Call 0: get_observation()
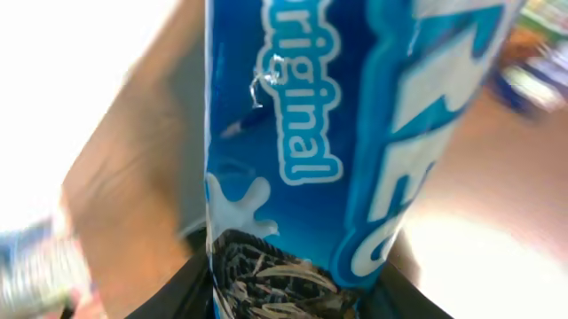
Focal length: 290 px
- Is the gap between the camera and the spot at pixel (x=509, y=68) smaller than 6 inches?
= No.
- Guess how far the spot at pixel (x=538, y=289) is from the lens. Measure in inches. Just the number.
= 8.8
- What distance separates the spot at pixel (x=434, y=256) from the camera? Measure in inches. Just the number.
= 10.4
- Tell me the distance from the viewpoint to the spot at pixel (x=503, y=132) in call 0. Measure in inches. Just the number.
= 8.6
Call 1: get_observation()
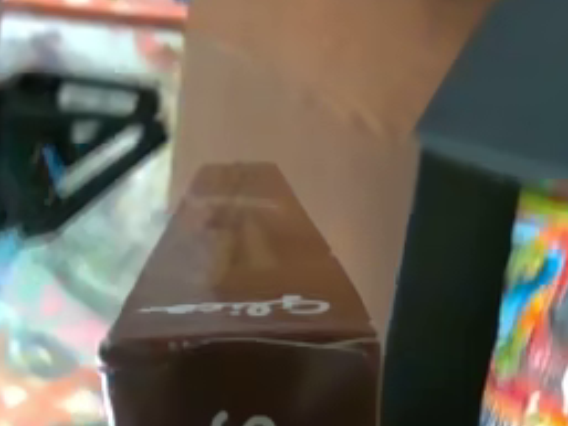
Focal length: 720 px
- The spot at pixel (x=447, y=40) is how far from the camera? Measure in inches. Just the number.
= 17.5
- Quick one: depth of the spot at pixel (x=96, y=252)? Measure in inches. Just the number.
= 50.8
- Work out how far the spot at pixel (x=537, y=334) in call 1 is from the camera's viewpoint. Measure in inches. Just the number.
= 13.1
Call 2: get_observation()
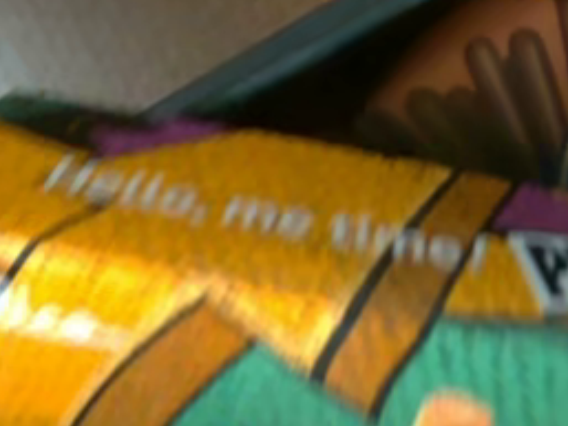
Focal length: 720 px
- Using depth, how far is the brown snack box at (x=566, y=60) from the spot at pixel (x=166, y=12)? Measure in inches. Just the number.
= 3.3
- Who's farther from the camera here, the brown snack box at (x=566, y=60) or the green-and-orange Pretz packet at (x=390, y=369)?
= brown snack box
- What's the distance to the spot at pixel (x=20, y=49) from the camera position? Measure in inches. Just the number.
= 6.2
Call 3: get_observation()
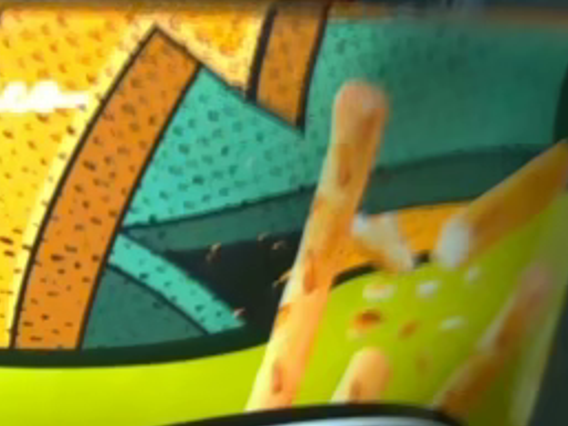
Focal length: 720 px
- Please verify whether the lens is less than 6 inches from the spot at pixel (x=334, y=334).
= Yes.
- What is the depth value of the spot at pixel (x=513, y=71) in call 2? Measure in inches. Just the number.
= 4.2
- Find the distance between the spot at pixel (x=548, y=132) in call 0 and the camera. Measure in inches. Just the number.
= 8.0
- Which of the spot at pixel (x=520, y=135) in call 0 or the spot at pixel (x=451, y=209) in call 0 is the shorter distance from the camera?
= spot at pixel (x=520, y=135) in call 0
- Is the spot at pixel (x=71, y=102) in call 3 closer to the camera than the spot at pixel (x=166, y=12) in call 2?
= Yes.
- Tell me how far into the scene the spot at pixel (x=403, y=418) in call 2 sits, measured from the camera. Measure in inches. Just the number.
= 2.2
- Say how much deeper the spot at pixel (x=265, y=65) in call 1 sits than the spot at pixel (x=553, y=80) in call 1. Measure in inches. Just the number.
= 16.4
